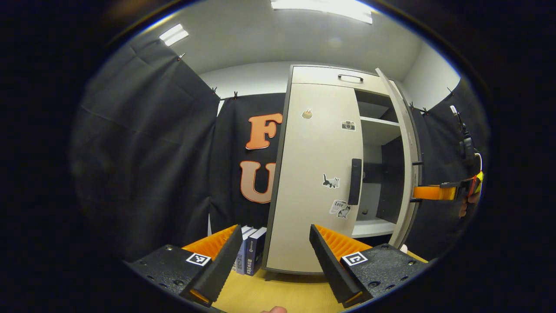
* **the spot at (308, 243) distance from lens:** 362 mm
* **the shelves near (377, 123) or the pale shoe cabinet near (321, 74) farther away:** the pale shoe cabinet
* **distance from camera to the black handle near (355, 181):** 343 mm
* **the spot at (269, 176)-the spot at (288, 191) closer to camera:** the spot at (288, 191)
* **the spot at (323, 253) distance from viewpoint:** 87 mm
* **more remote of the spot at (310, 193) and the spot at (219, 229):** the spot at (219, 229)
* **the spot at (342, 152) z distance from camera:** 396 mm
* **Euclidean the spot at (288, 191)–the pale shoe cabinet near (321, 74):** 557 mm
